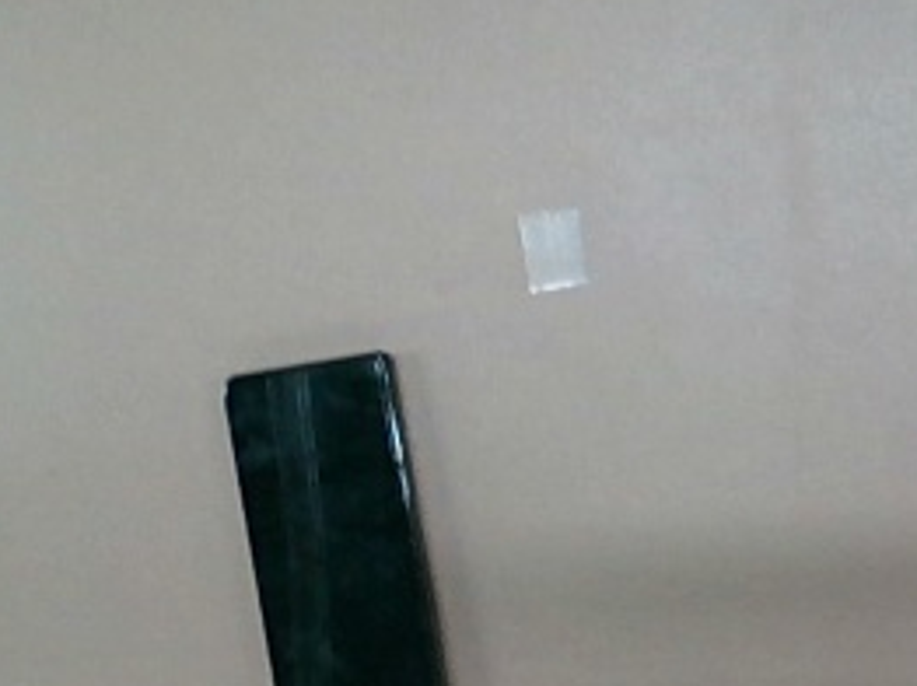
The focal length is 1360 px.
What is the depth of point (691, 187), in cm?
51.8
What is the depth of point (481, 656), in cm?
55.5
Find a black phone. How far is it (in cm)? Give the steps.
Position in the image: (320, 435)
Edges: (252, 568), (421, 539)
Size in the image = sqrt((421 - 252)^2 + (568 - 539)^2) = 171 px
Physical size ≈ 7.3 cm
Depth = focal length * physical size / size in the image = 1360 * 7.3 / 171 = 58.1 cm
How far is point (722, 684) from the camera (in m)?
0.54
